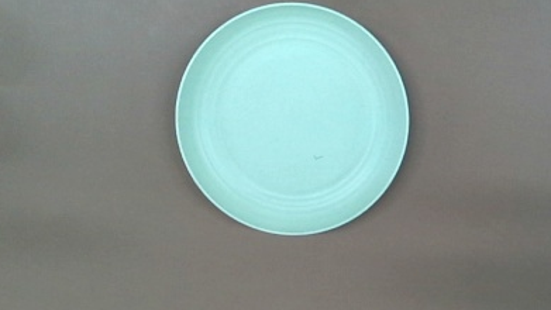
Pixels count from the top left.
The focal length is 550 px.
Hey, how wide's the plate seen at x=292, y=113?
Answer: My estimate is 22.4 cm.
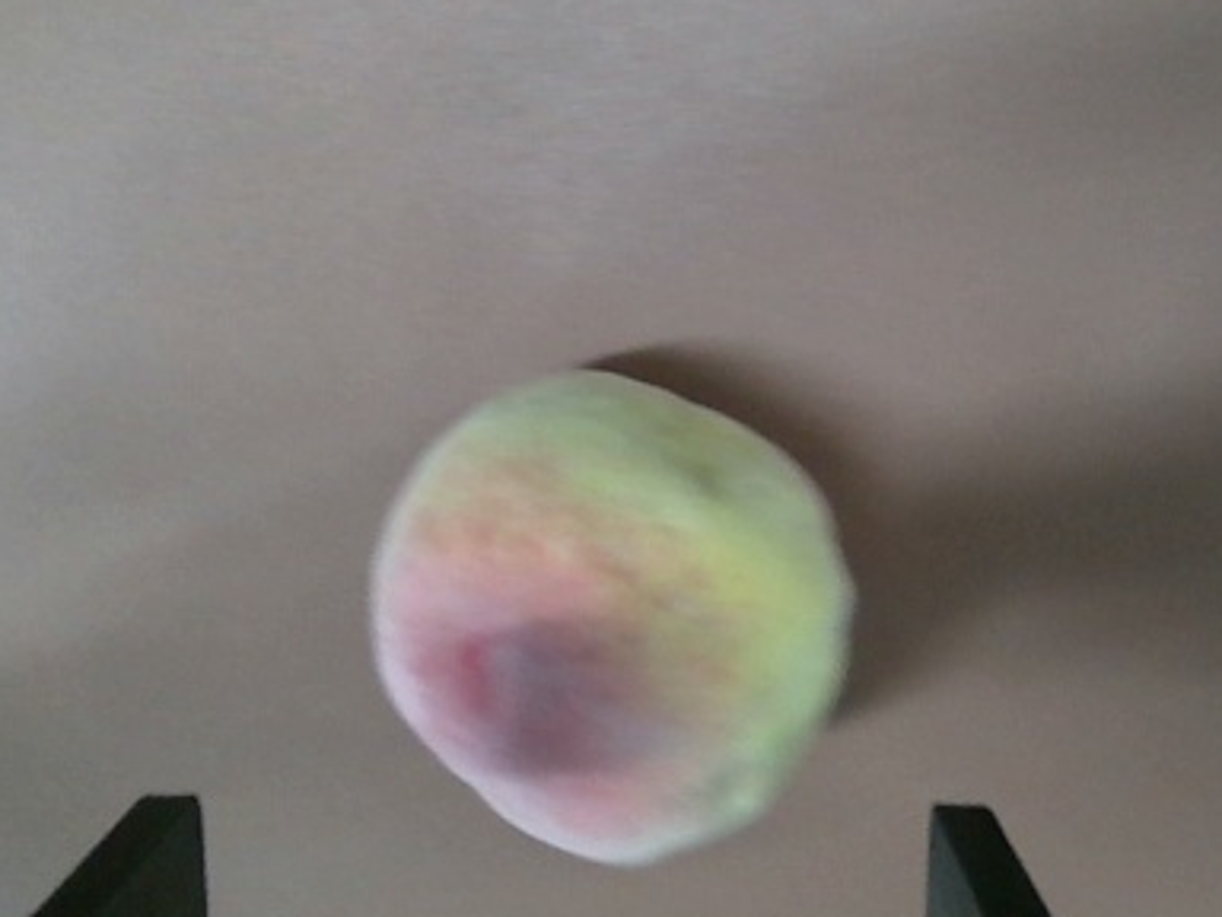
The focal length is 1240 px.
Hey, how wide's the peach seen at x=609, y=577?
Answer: My estimate is 7.4 cm.
